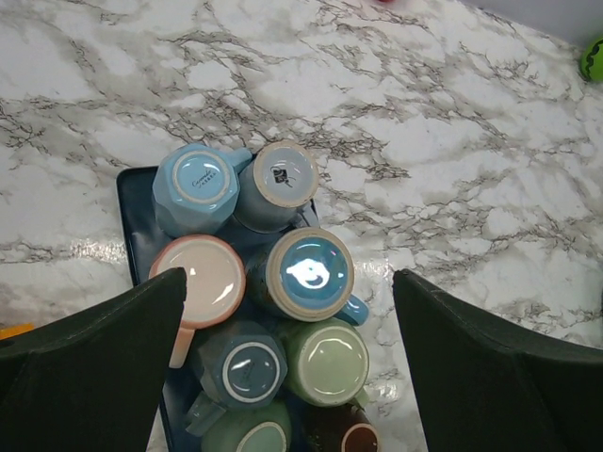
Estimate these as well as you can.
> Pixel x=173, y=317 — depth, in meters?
0.136
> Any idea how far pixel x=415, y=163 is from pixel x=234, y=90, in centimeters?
26.8
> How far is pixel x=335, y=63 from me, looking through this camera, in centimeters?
50.8
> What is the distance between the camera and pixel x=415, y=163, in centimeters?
52.6
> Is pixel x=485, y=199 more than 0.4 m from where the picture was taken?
yes
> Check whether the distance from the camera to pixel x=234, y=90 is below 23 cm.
no
